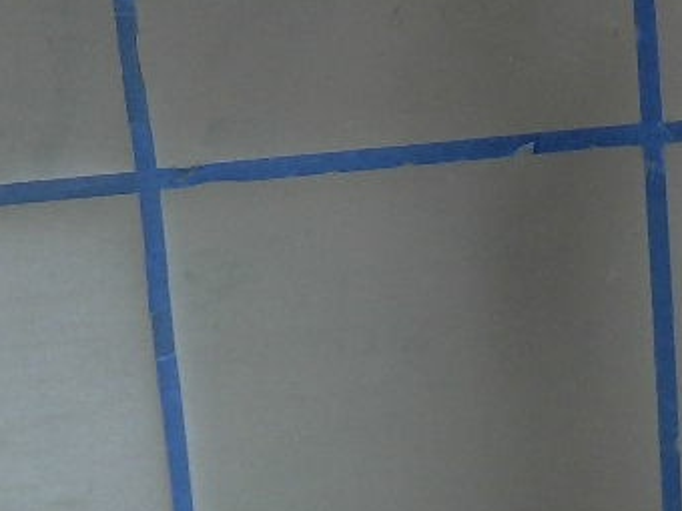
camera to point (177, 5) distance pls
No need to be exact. 44 cm.
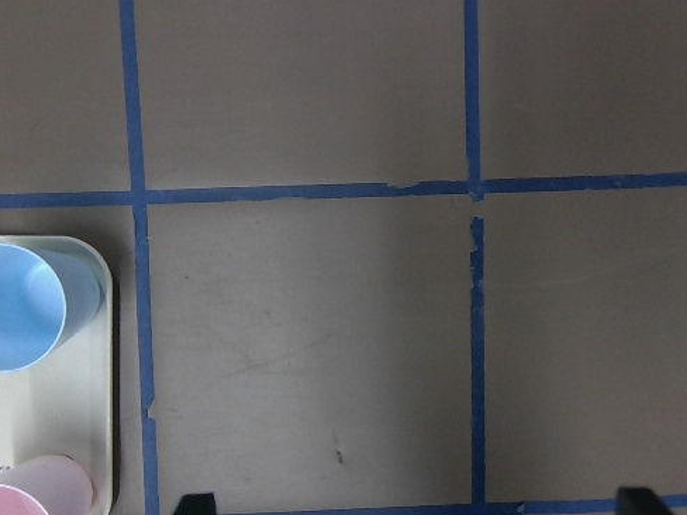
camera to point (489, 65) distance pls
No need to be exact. 46 cm.
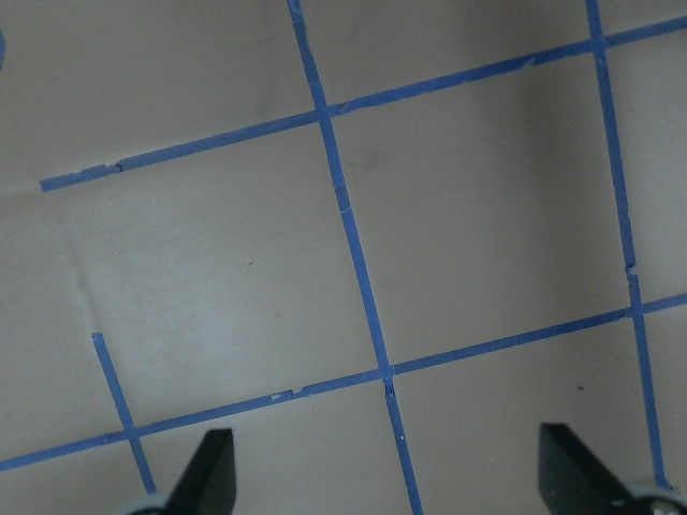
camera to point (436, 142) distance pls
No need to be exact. 43 cm.
